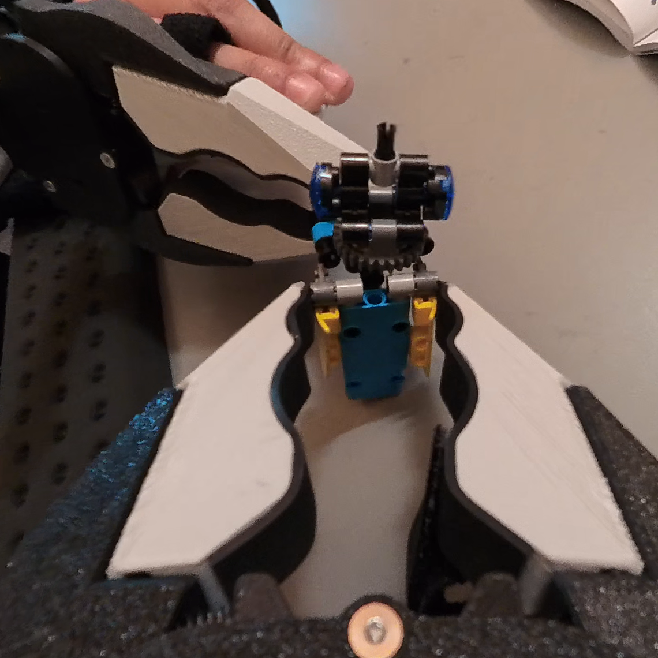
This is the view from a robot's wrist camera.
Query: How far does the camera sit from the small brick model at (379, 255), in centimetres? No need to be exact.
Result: 14 centimetres
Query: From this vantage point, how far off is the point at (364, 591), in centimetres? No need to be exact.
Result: 16 centimetres
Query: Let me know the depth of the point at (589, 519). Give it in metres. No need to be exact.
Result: 0.06 metres
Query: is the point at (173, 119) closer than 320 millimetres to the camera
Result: Yes
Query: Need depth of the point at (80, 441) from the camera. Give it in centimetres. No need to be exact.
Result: 23 centimetres
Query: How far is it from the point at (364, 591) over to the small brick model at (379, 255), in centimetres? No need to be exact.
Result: 12 centimetres
